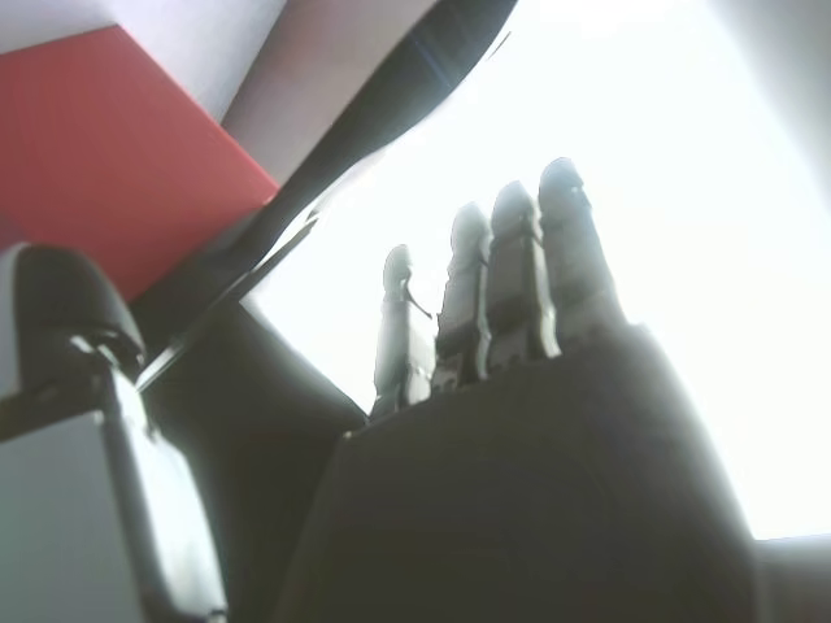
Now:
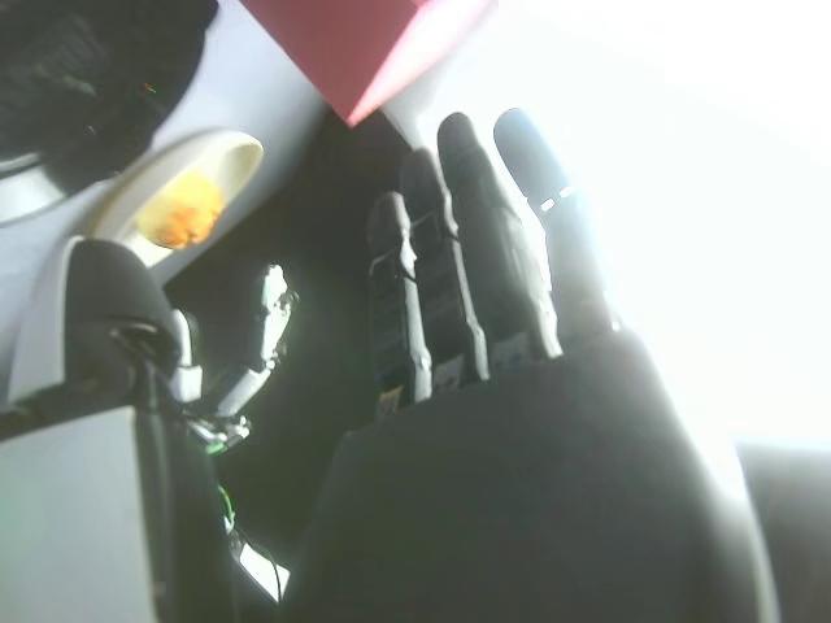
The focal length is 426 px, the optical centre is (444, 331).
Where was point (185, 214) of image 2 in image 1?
out of view
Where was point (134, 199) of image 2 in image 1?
out of view
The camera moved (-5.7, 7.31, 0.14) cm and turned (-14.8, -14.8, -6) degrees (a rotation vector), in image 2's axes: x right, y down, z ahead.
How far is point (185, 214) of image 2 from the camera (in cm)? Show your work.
Same point in image 1: out of view, so can't triangulate
Depth ~ 38.1 cm
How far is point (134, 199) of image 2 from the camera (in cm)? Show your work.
Same point in image 1: out of view, so can't triangulate
Depth ~ 32.6 cm
